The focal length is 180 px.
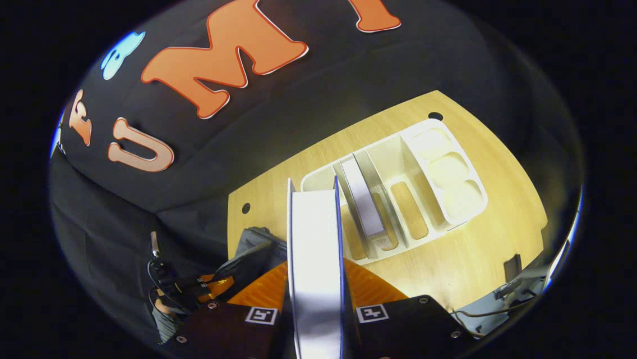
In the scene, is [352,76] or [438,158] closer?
[438,158]

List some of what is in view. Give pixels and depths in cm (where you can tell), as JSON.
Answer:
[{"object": "bookshelf", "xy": [444, 167], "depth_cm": 28.8}, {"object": "schoolbag", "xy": [251, 248]}]

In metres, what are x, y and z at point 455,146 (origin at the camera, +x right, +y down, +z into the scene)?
(0.269, -0.078, 0.272)

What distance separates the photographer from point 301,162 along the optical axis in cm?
70.5

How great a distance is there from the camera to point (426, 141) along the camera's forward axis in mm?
316

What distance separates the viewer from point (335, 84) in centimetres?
45.9

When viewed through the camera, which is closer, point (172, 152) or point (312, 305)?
point (312, 305)

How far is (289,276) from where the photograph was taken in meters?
0.109

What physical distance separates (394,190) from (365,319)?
0.440 meters

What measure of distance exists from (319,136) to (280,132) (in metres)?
0.158

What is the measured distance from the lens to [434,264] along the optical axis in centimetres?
31.4

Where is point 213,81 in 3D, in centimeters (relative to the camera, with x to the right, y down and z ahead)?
(-25.2, -28.0, 32.4)

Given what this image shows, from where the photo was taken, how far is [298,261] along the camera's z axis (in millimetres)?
116

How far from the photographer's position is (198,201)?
30.15 inches

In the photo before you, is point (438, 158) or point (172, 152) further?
point (172, 152)

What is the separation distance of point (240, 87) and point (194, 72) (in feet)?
0.452

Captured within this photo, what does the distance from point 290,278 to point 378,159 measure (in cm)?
34.9

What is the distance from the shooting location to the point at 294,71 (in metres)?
0.386
